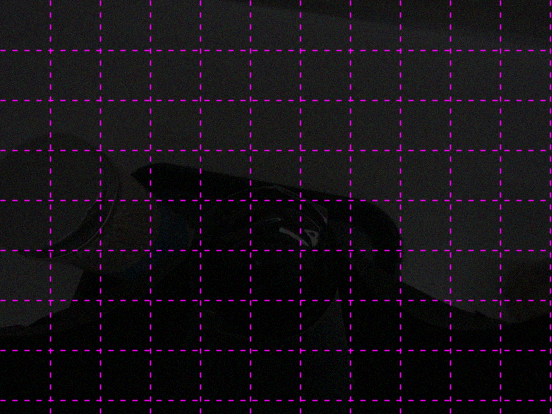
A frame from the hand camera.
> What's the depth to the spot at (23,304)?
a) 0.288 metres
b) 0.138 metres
a
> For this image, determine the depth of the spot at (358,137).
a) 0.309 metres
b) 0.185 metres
a
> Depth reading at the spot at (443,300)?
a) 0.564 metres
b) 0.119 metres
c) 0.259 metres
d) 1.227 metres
c
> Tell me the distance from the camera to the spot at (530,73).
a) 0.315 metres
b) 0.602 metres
a
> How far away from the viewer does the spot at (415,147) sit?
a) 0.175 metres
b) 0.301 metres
b
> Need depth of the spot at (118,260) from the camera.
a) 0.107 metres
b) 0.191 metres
b
